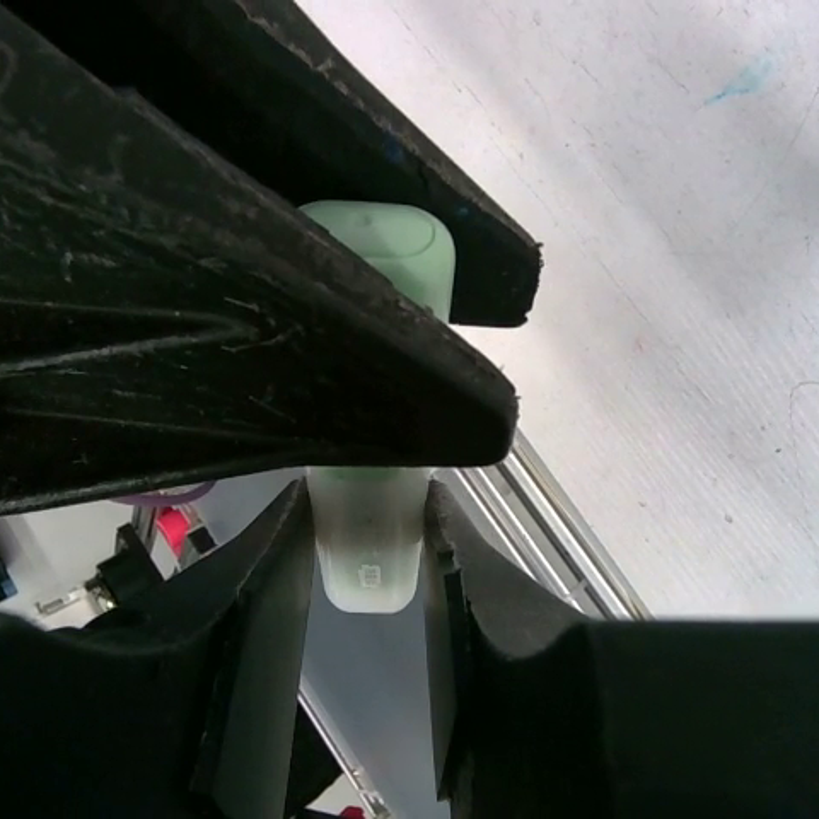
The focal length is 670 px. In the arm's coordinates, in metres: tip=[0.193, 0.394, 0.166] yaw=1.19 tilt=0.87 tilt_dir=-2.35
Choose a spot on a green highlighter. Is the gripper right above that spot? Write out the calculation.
Green highlighter: at (367, 511)
Spot straight below the gripper: (698, 310)
Gap right in the picture: about 0.013 m (measured in the arm's xy plane; from this camera angle, the point appears left of the landing spot)
Gap up in the picture: about 0.011 m (measured in the arm's xy plane; from this camera angle, the point appears below the landing spot)
Picture right, in the arm's axes = (cos(yaw), sin(yaw)) = (cos(1.19), sin(1.19)) = (0.372, 0.928)
Picture up, in the arm's axes = (-sin(yaw), cos(yaw)) = (-0.928, 0.372)
Move = gap right * picture right + gap up * picture up = 0.013 * (0.372, 0.928) + 0.011 * (-0.928, 0.372) = (-0.005, 0.016) m
Target = tip + move = (0.193, 0.394) + (-0.005, 0.016) = (0.188, 0.410) m
Distance to move = sqrt((-0.005)^2 + 0.016^2) = 0.017 m
Lined up (within 0.02 m)? 0.017 < 0.02, so yes
